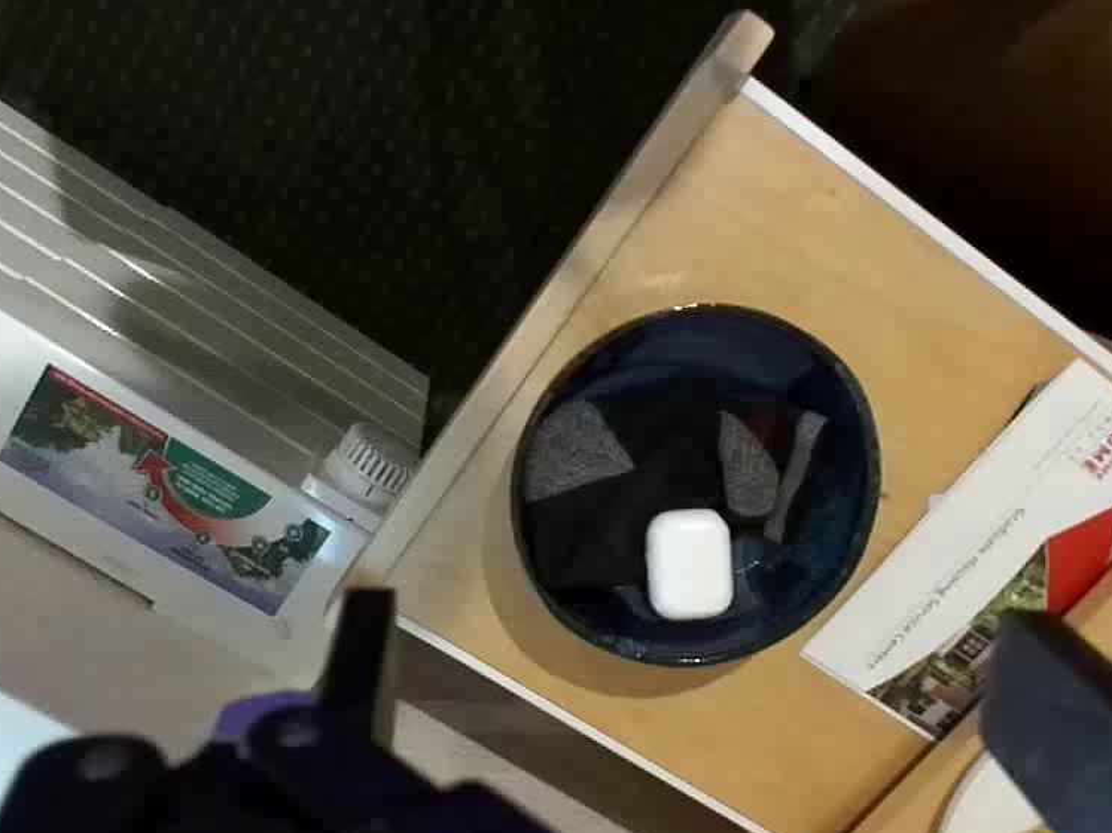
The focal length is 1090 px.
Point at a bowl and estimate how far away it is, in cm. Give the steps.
Location: (710, 347)
Edge pixels: (512, 487), (877, 487)
Apparent size = 877 − 512 = 365 px
Real size ≈ 19.5 cm
Distance from the camera = focal length × real size ÷ apparent size = 1090 × 19.5 ÷ 365 = 58.2 cm
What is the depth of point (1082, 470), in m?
0.61
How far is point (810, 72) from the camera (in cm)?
117.8
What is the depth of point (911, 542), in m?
0.63
